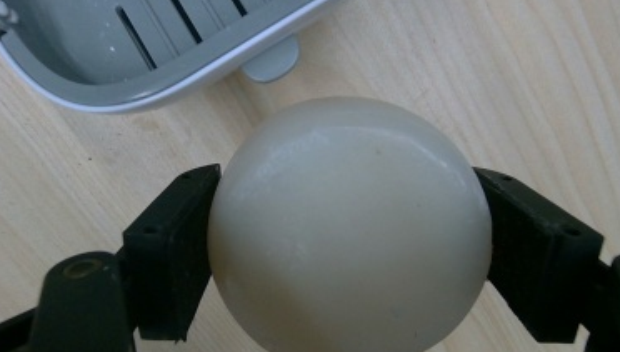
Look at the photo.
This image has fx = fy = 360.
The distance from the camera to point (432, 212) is 8 cm.
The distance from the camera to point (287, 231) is 8 cm.
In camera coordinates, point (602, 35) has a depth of 17 cm.
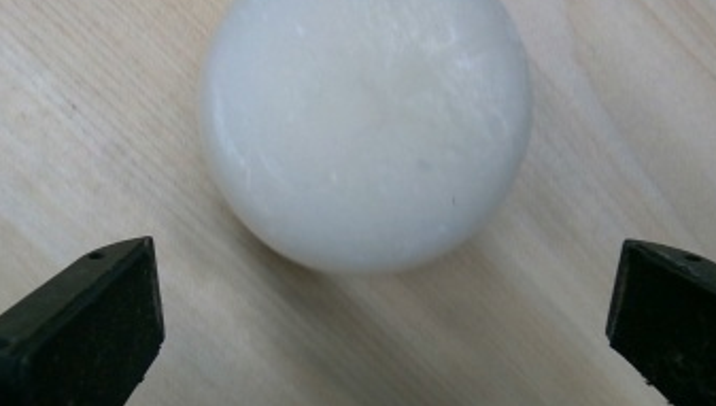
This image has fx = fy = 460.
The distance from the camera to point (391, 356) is 13 cm.
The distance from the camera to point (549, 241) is 13 cm.
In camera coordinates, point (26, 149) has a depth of 12 cm.
